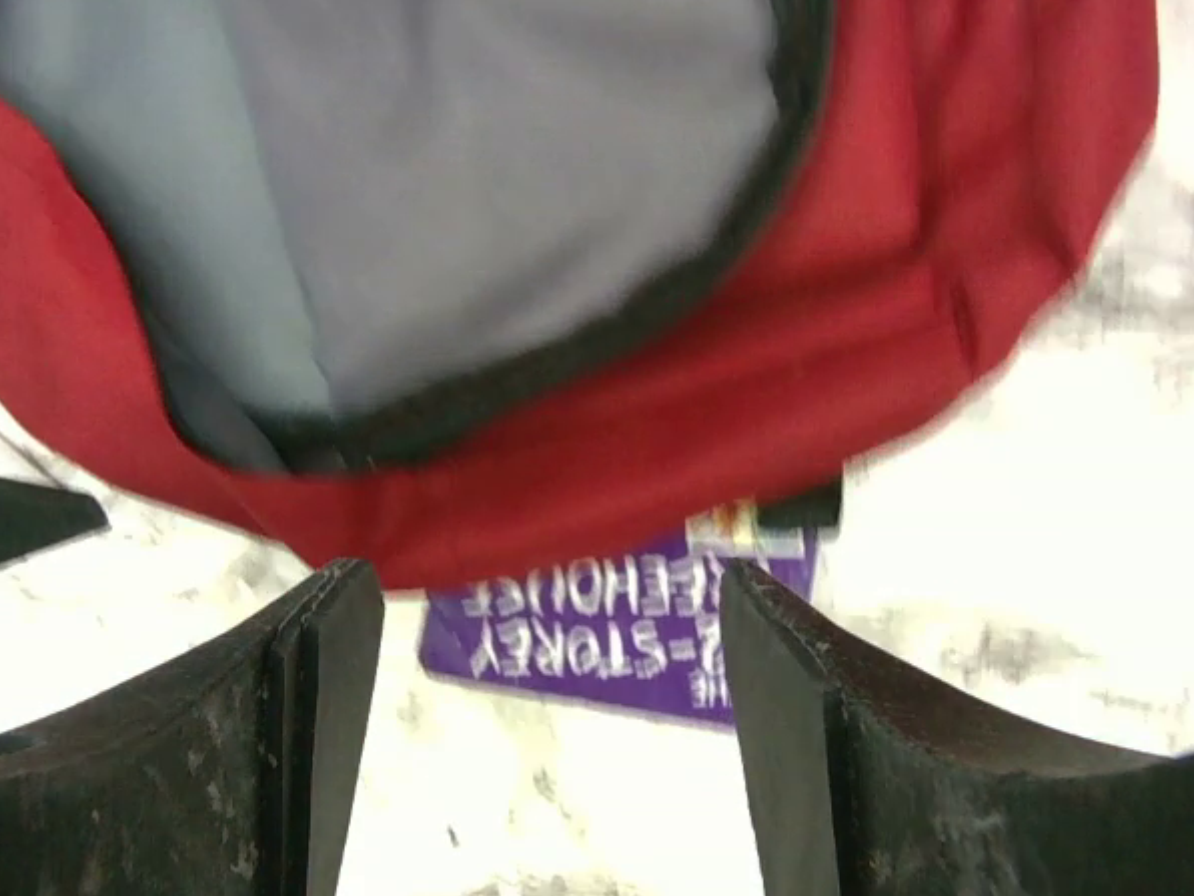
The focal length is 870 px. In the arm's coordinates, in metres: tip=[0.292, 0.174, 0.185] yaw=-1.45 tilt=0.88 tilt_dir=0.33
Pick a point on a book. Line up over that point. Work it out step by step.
Book: at (626, 634)
Where the gripper would land: (656, 524)
Gap right in the image: about -0.018 m
Gap up in the image: about -0.042 m
Image right, in the arm's axes = (cos(yaw), sin(yaw)) = (cos(-1.45), sin(-1.45)) = (0.121, -0.993)
Image up, in the arm's axes = (-sin(yaw), cos(yaw)) = (0.993, 0.121)
Move = gap right * image right + gap up * image up = -0.018 * (0.121, -0.993) + (-0.042) * (0.993, 0.121) = (-0.044, 0.013) m
Target = tip + move = (0.292, 0.174) + (-0.044, 0.013) = (0.248, 0.187) m
Length of the move = sqrt((-0.044)^2 + 0.013^2) = 0.046 m
Lined up before moving (within 0.02 m)? 0.046 >= 0.02, so no
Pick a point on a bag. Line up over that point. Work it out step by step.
Bag: at (968, 201)
Where the gripper would land: (656, 524)
Gap right in the image: about 0.086 m
Gap up in the image: about 0.087 m
Image right, in the arm's axes = (cos(yaw), sin(yaw)) = (cos(-1.45), sin(-1.45)) = (0.121, -0.993)
Image up, in the arm's axes = (-sin(yaw), cos(yaw)) = (0.993, 0.121)
Move = gap right * image right + gap up * image up = 0.086 * (0.121, -0.993) + 0.087 * (0.993, 0.121) = (0.097, -0.075) m
Target = tip + move = (0.292, 0.174) + (0.097, -0.075) = (0.389, 0.099) m
Length of the move = sqrt(0.097^2 + (-0.075)^2) = 0.123 m
Lined up before moving (within 0.02 m)? 0.123 >= 0.02, so no
